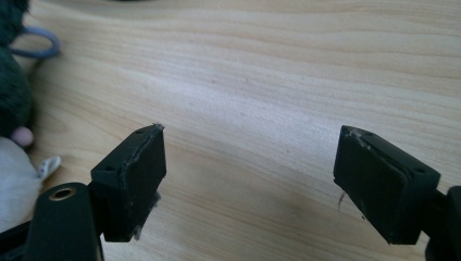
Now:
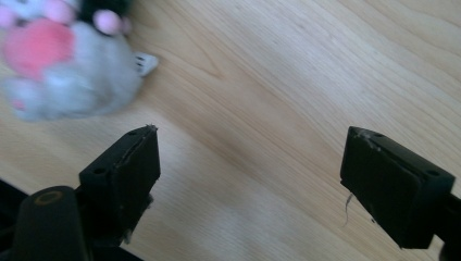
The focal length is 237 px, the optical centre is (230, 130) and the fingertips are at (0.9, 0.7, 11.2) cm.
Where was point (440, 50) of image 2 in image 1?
[369, 54]
